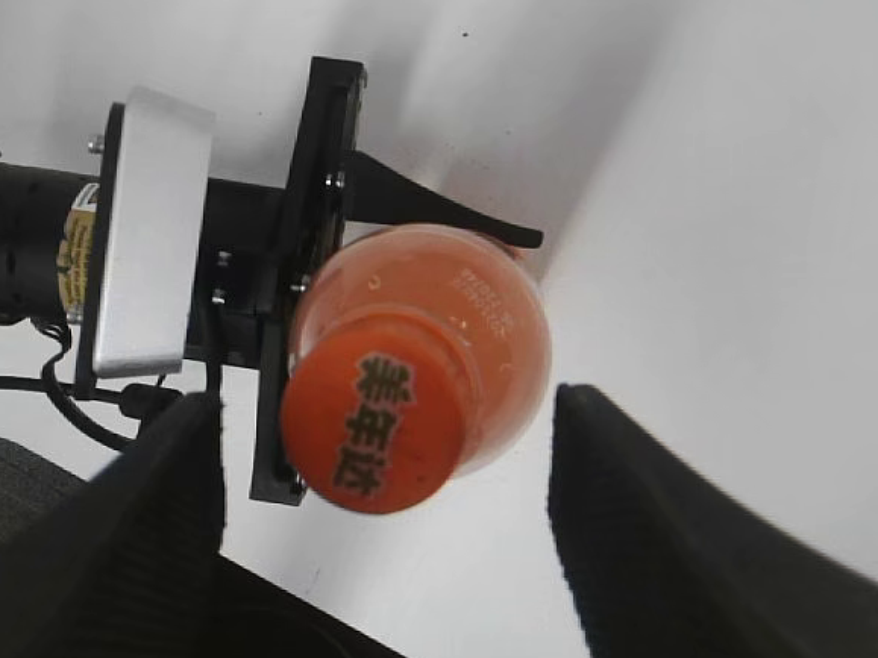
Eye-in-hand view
the orange cap seen at (373, 422) width (real) (metres): 0.030
Euclidean the bottle seen at (420, 346)–the label seen at (81, 219) (metres): 0.180
the label seen at (81, 219) distance from viewpoint (metres): 0.253
